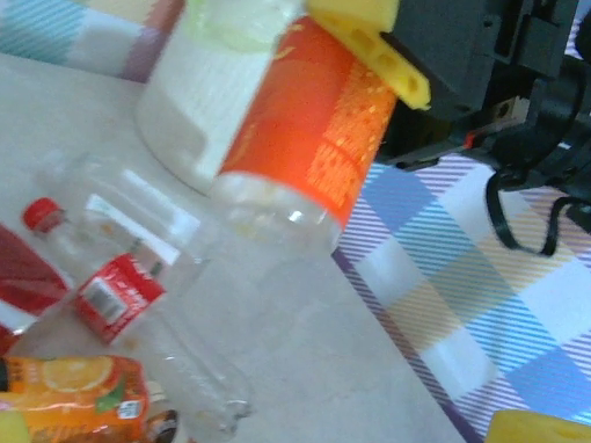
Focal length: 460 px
**Question:** Which side should I shove the orange juice bottle at (51, 396) from, left or right, so it slides out of the frame across the more distant side edge?
**Answer:** left

**Question:** If the orange juice bottle at (51, 396) were nudged toward the picture's centre line, which way would it travel, right or left?
**Answer:** right

